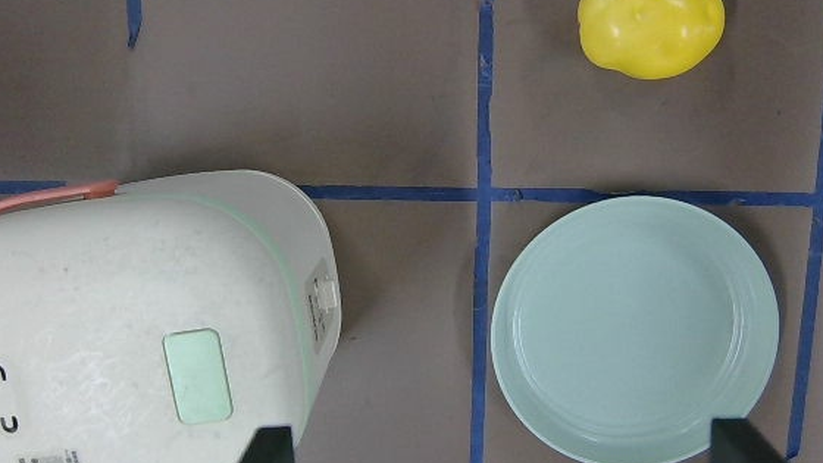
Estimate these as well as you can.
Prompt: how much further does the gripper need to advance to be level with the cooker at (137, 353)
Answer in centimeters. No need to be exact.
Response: 15 cm.

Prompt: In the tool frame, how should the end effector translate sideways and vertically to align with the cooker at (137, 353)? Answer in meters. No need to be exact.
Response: Left by 0.15 m and down by 0.03 m.

